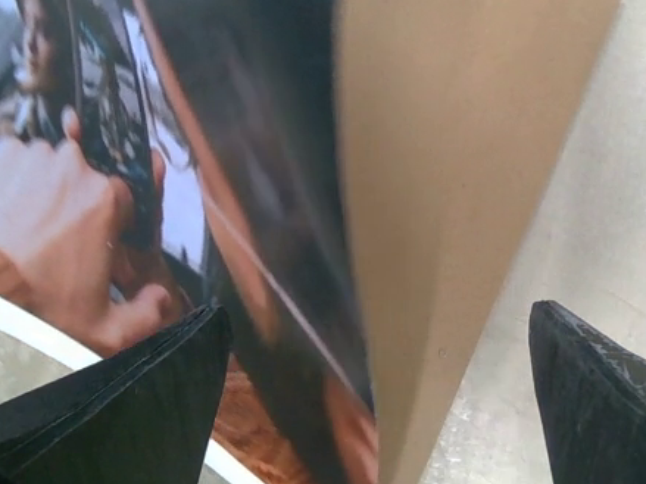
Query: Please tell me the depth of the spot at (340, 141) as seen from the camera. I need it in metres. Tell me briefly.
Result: The spot at (340, 141) has a depth from the camera of 0.34 metres.
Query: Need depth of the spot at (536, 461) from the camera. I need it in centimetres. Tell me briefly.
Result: From where the picture was taken, the spot at (536, 461) is about 32 centimetres away.
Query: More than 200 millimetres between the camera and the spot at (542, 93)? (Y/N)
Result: Y
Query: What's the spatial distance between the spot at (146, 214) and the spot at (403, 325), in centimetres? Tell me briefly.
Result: Going straight from the spot at (146, 214) to the spot at (403, 325) covers 16 centimetres.
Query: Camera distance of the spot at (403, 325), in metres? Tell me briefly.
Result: The spot at (403, 325) sits 0.34 metres from the camera.
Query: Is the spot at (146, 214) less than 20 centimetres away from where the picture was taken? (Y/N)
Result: N
